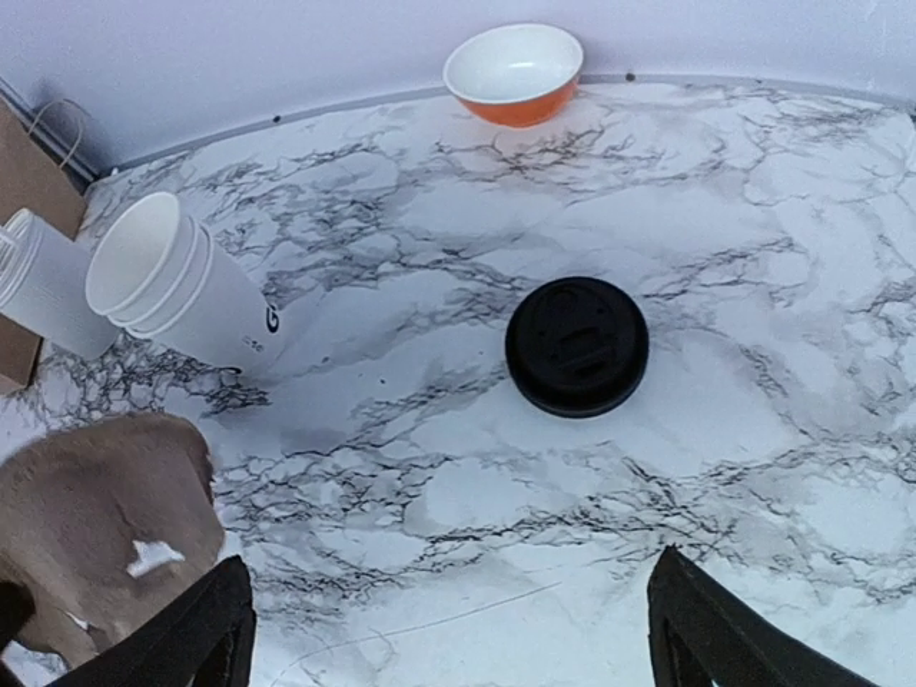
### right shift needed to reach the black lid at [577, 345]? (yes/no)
yes

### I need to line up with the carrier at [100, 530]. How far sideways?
Taken left-right from the claw, the carrier at [100, 530] is located 10.5 cm to the left.

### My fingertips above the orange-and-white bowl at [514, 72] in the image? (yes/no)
No.

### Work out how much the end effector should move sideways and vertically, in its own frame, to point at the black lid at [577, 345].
The sideways and vertical offset from the gripper's axis to the black lid at [577, 345] is 7.6 cm to the right and 3.9 cm down.

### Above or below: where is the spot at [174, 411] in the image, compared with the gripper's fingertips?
In the image, the spot at [174, 411] is above the gripper's fingertips.

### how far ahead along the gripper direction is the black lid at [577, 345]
The forward offset of the black lid at [577, 345] from the gripper's fingertips along the tool axis is 19.0 cm.

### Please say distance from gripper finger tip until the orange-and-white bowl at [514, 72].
The distance separating the orange-and-white bowl at [514, 72] from the fingertips is 42.3 cm.

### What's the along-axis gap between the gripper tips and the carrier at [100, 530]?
For the fingertips to be even with the carrier at [100, 530], the arm must advance 1.8 cm.

